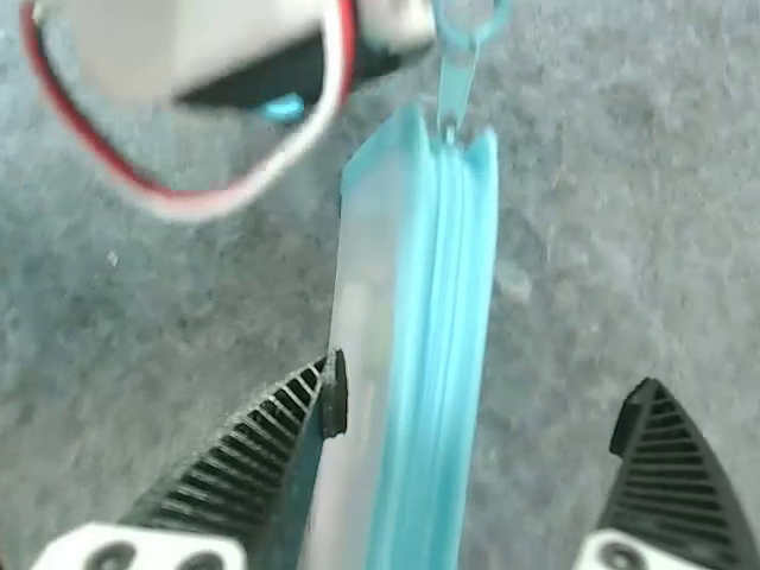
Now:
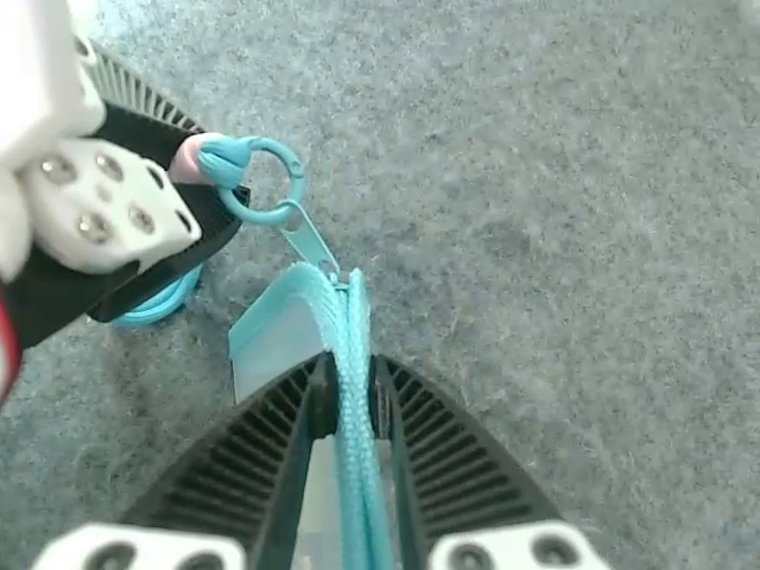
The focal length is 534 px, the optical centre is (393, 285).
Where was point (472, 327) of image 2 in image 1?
[572, 187]
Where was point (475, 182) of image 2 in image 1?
[616, 33]
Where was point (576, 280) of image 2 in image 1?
[686, 164]
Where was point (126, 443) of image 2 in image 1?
[233, 223]
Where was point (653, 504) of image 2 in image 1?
[690, 386]
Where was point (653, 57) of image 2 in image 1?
out of view
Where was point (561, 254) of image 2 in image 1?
[680, 133]
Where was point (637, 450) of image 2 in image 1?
[691, 337]
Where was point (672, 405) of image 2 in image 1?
[737, 305]
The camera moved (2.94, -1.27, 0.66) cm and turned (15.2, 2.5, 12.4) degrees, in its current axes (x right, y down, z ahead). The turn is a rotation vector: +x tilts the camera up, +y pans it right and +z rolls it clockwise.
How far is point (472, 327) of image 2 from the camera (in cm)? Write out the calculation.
Match in image 1: (572, 187)
Lens distortion: small
With the camera's turn undone = (572, 187) rotated by (-15.2, -2.5, -12.4) degrees = (534, 297)
Shift in x = 534 - 472 = 62 px
Pixels from centre = 534 - 393 = 141 px
Depth = (focal length · move right - pixels from centre · move ahead) / shift = (534 · 2.94 - 141 · 0.66) / 62 = (1569.96 - 93.06) / 62 = 1476.9 / 62 = 23.8 cm
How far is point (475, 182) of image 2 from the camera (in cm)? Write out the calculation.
Match in image 1: (616, 33)
Lens distortion: small
With the camera's turn undone = (616, 33) rotated by (-15.2, -2.5, -12.4) degrees = (532, 158)
Shift in x = 532 - 475 = 57 px
Pixels from centre = 532 - 393 = 139 px
Depth = (focal length · move right - pixels from centre · move ahead) / shift = (534 · 2.94 - 139 · 0.66) / 57 = (1569.96 - 91.74) / 57 = 1478.22 / 57 = 25.9 cm
